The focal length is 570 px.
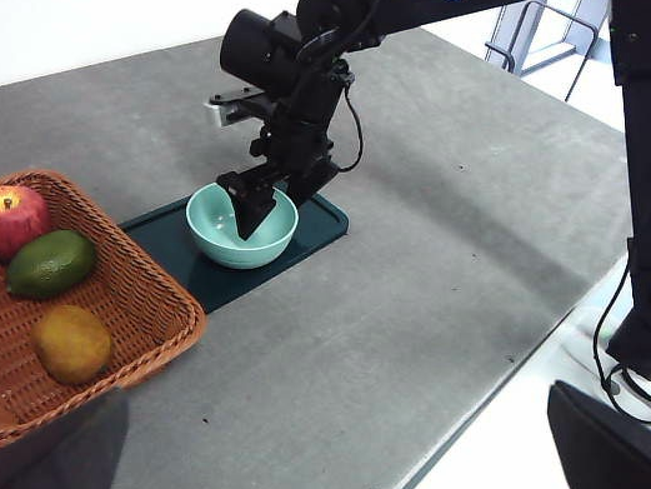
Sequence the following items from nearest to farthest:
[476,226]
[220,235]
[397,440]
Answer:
[397,440] → [220,235] → [476,226]

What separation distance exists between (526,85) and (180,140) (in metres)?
0.694

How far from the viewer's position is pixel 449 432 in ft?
1.730

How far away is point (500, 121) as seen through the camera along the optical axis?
39.18 inches

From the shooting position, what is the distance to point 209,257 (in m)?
0.618

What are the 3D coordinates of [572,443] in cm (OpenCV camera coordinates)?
(4.8, 3.9, 10.8)

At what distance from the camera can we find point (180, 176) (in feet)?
2.479

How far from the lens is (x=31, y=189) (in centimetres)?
57.9

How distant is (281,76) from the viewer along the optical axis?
20.73 inches

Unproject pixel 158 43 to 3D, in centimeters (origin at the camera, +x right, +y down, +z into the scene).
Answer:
(-28.9, -34.7, 100.5)

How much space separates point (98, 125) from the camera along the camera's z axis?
815mm

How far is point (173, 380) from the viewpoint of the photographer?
52.7 centimetres

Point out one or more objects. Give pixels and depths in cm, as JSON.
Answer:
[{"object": "yellow-brown fruit", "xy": [73, 344], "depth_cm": 47.6}]

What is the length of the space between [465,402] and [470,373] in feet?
0.122

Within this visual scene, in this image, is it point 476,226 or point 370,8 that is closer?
point 370,8

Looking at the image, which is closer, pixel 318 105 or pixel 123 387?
pixel 123 387

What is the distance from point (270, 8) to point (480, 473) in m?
0.957

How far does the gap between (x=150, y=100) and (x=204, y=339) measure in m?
0.468
